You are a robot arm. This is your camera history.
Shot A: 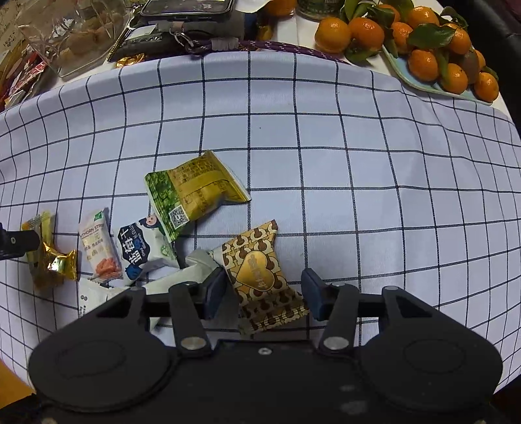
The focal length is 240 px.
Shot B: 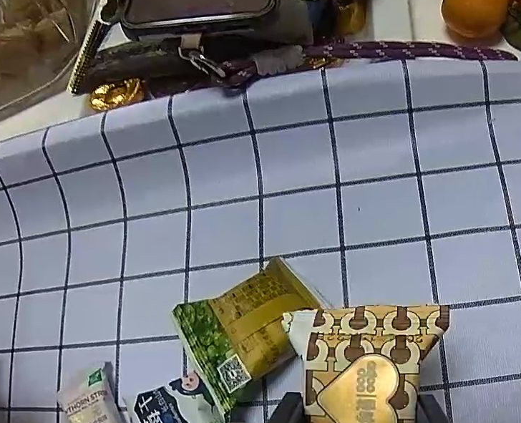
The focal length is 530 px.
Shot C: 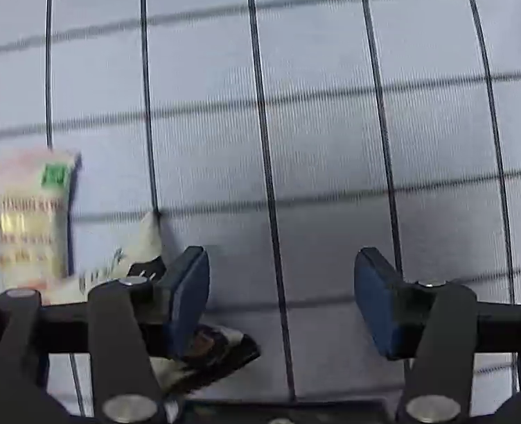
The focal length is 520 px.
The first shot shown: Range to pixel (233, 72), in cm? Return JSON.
{"value_cm": 18.8}

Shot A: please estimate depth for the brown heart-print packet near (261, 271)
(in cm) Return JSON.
{"value_cm": 13.6}

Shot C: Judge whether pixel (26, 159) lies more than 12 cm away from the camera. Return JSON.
{"value": true}

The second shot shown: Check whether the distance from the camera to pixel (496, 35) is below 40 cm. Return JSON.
{"value": true}

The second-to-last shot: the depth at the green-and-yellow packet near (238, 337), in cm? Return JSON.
{"value_cm": 22.2}

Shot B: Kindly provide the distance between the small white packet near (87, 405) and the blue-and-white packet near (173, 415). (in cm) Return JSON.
{"value_cm": 5.8}

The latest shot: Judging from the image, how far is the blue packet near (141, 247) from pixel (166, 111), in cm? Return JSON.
{"value_cm": 5.0}

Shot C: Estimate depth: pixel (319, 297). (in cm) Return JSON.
{"value_cm": 17.7}

